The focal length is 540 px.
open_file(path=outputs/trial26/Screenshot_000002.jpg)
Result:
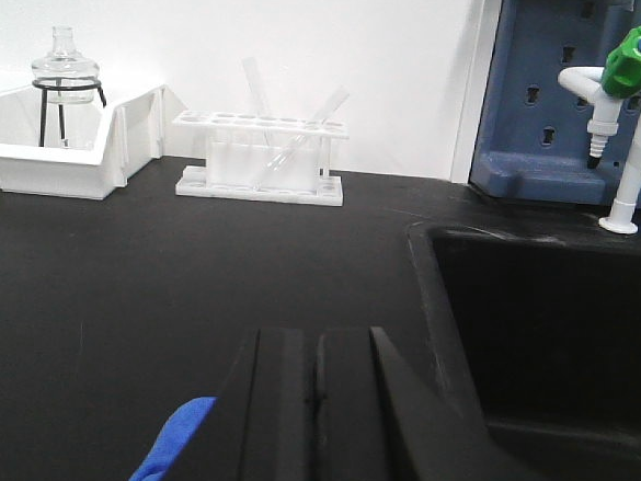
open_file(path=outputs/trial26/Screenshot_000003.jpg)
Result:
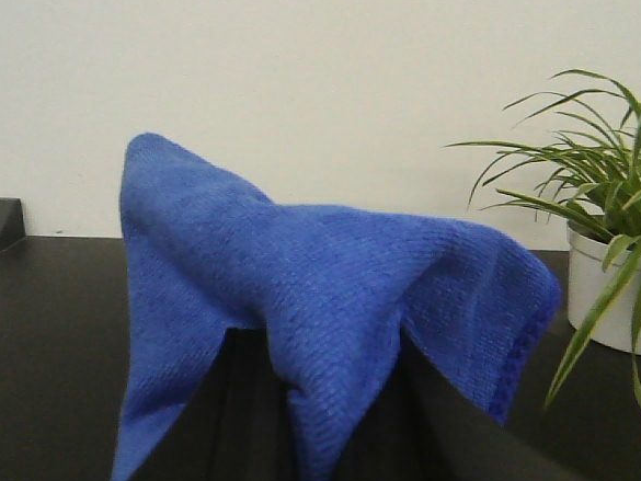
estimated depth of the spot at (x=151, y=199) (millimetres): 131
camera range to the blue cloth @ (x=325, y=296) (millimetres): 91
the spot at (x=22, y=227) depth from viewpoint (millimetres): 969
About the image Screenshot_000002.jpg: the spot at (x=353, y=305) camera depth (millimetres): 489
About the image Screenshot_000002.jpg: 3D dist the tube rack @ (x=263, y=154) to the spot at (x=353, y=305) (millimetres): 298
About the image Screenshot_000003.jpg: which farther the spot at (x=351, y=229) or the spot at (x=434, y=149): spot at (x=434, y=149)
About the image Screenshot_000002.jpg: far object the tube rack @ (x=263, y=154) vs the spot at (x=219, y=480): tube rack @ (x=263, y=154)
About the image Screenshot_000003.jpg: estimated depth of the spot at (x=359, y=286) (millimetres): 93
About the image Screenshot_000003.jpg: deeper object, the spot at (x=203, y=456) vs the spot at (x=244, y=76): spot at (x=244, y=76)
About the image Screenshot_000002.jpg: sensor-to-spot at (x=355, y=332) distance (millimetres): 113
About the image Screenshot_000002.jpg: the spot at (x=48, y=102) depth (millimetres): 660
